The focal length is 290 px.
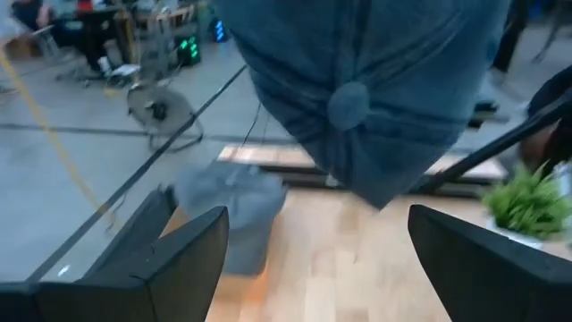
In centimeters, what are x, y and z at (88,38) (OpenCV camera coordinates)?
(-270.9, -171.2, 388.8)

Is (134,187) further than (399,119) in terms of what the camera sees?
Yes

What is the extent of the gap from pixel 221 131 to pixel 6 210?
66.59 inches

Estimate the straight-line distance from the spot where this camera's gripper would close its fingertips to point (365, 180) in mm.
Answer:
33

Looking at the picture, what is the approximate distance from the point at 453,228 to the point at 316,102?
6.0 cm

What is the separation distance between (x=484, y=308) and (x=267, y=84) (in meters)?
0.09

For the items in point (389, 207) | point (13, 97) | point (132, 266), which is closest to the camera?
point (132, 266)

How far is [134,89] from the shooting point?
2486mm

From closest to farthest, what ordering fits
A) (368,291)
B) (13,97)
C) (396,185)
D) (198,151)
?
(396,185) < (368,291) < (198,151) < (13,97)

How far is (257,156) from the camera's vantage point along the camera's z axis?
0.79 m

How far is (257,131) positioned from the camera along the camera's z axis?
2893mm

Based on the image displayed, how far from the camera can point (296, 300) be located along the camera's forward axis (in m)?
0.45

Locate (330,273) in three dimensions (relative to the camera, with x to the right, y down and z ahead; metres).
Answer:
(0.071, 0.183, 0.486)

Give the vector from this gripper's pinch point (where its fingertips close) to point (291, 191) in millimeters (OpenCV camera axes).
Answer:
(-2, 45, 564)

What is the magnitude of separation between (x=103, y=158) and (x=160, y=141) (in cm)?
49.1

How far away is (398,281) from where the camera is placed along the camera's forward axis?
47.0 cm

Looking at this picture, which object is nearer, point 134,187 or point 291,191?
point 291,191

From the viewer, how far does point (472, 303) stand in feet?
0.24

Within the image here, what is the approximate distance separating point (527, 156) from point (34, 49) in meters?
5.85

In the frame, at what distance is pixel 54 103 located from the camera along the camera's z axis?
361.8 cm

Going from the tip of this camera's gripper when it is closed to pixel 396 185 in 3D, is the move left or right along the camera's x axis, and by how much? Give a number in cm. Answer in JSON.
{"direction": "right", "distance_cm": 4.0}

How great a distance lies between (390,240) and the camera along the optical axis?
0.54 meters

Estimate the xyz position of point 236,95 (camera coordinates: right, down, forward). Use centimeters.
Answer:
(-67.5, -89.5, 376.5)

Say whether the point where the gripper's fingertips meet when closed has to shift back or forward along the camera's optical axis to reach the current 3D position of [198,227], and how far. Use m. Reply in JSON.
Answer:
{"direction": "back", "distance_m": 0.023}

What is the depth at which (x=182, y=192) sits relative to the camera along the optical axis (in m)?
0.47

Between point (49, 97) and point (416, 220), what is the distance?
16.379 ft

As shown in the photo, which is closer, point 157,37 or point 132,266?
point 132,266
